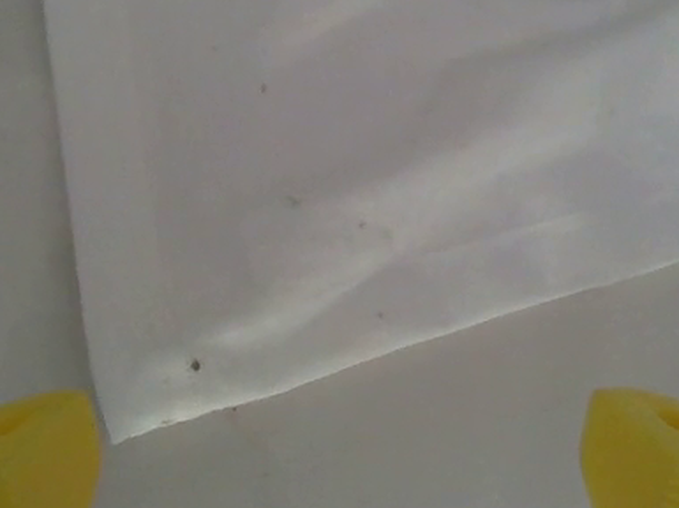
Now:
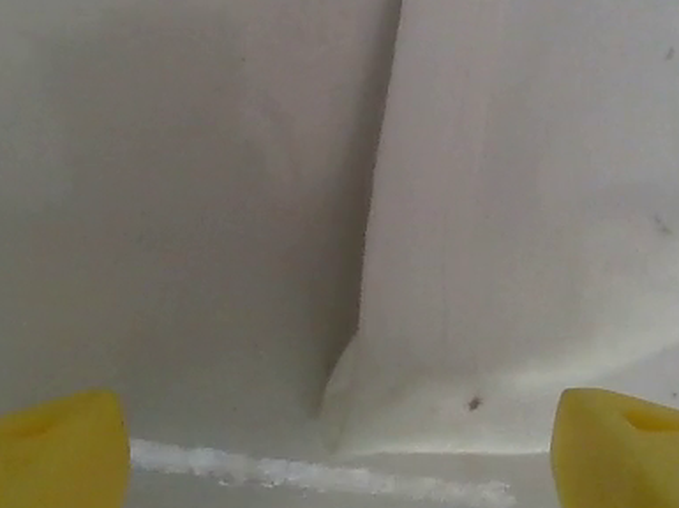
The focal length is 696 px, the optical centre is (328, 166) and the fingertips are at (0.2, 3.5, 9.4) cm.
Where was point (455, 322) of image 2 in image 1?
[160, 313]
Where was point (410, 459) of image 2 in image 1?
[180, 427]
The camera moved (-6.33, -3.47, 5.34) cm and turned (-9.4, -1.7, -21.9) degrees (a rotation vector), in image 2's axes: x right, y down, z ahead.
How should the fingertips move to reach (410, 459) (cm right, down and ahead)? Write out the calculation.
Match in image 1: (180, 427)
Lens distortion: small
Corrected for the turn = (180, 427) rotated by (9.4, 1.7, 21.9) degrees = (145, 239)
Disparity in x = 145 - 410 = -265 px
Pixels from centre = 145 - 328 = -183 px
Depth = (focal length * move right - pixels from centre * move ahead) / disparity = (696 * (-6.33) - (-183) * 5.34) / (-265) = (-4405.68 - (-977.22)) / (-265) = -3428.46 / (-265) = 12.9 cm
Right of the camera = (x - centre x) * depth / focal length = (410 - 328) * 12.9 / 696 = 1.5 cm
Down from the camera = (y - centre y) * depth / focal length = (459 - 166) * 12.9 / 696 = 5.4 cm
From the fingertips = (right, down, depth) - fingertips = (1.5, 5.4, 12.9) - (0.2, 3.5, 9.4) = (1.3, 1.9, 3.5) cm
If I closed now, would that point be between the fingertips? no
